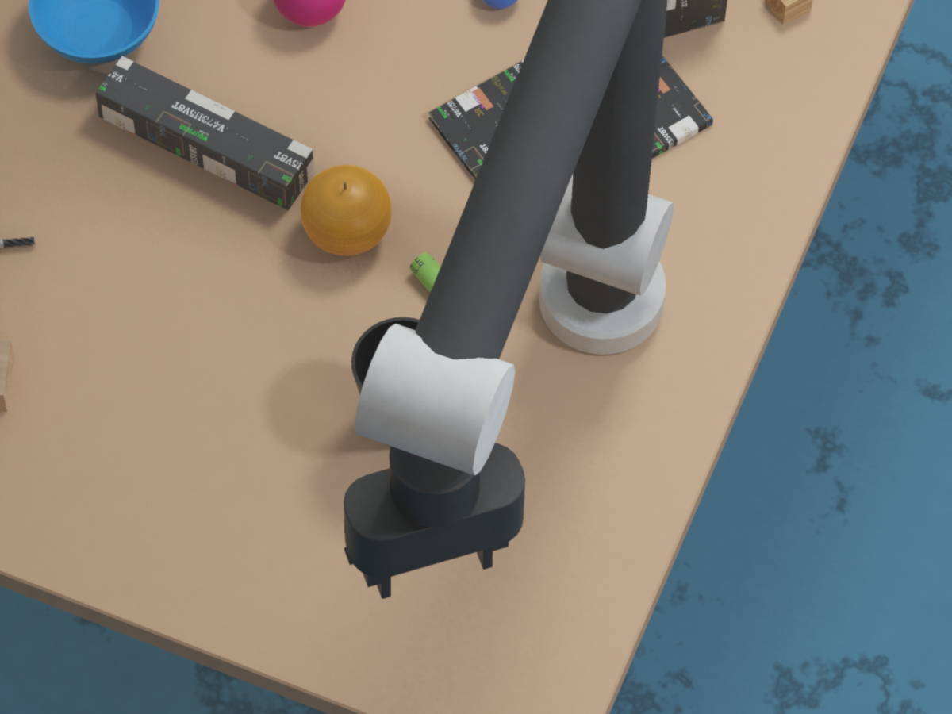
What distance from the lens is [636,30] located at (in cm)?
265.6

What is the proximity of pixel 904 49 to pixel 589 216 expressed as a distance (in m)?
1.190

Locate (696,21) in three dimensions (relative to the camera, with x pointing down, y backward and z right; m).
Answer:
(-0.293, -3.189, 0.192)

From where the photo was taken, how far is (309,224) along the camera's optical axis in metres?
3.052

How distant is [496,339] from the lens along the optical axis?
249.2cm

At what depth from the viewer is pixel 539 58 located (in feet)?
8.270

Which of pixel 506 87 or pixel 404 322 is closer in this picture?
pixel 404 322

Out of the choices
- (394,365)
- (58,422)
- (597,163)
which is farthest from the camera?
(58,422)

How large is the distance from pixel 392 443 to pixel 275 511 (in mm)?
499

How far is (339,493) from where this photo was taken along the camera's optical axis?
9.799 ft

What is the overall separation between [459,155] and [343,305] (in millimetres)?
176

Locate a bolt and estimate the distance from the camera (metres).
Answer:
(17, 242), 3.086 metres

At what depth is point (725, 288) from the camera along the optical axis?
3.080 m

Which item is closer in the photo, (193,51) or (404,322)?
(404,322)

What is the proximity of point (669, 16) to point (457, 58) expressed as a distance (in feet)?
0.618

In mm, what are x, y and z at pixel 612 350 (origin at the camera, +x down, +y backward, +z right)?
(-6, -3039, 114)

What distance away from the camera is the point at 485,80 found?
125.01 inches

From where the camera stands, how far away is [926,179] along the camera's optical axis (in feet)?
12.878
